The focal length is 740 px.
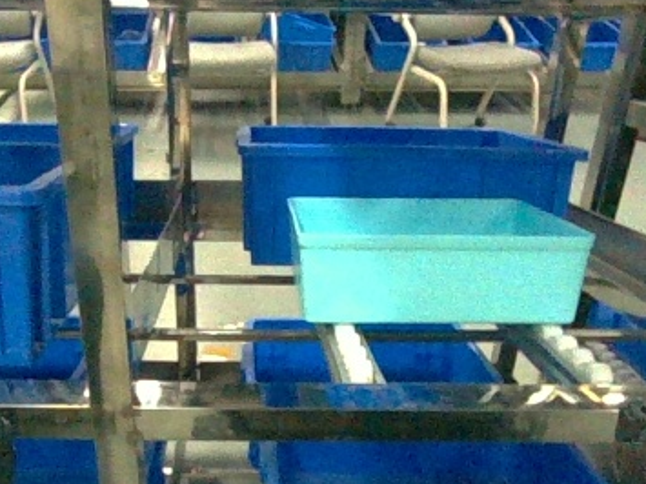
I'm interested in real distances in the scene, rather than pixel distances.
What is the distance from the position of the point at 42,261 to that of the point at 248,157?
40.3 centimetres

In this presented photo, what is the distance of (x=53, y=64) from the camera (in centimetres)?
50.3

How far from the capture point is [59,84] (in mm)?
511

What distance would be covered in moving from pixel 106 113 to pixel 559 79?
3.174ft

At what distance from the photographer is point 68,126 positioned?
0.52m

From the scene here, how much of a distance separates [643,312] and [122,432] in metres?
0.70

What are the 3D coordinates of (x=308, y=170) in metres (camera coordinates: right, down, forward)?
(-0.023, -0.098, 1.016)

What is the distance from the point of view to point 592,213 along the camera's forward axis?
4.045 ft

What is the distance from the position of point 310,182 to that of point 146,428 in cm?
48.1

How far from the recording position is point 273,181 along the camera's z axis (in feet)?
3.33

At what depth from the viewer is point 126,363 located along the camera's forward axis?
1.974ft

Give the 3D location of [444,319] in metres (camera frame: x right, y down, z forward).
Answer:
(0.130, 0.085, 0.815)

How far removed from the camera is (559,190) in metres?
1.07

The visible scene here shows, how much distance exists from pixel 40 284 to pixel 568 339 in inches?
21.48

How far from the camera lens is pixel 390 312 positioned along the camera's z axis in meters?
0.81

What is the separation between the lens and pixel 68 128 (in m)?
0.52

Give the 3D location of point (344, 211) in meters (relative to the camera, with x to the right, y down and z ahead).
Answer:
(0.026, -0.040, 1.010)
